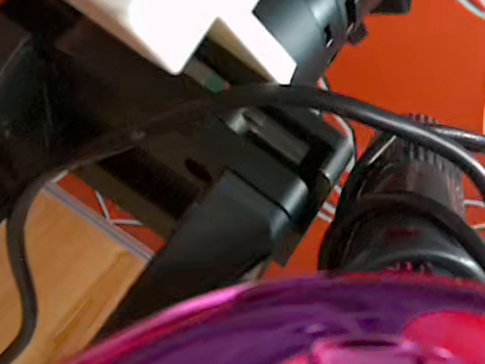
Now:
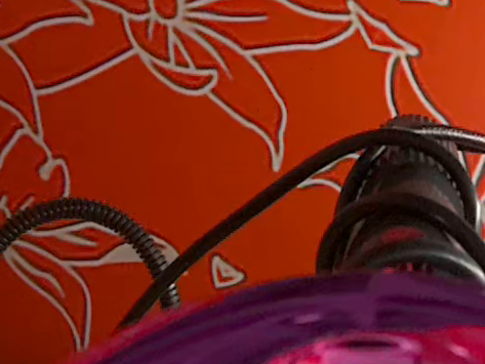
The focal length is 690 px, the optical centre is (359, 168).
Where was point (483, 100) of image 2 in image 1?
out of view
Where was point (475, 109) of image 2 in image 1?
out of view
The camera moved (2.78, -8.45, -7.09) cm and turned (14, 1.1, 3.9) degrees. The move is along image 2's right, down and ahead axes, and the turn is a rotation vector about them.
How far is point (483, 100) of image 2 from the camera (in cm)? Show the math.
Match in image 1: out of view, so can't triangulate
Depth by eye ≈ 74.5 cm
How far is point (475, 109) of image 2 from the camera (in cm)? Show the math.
Match in image 1: out of view, so can't triangulate
Depth by eye ≈ 74.7 cm
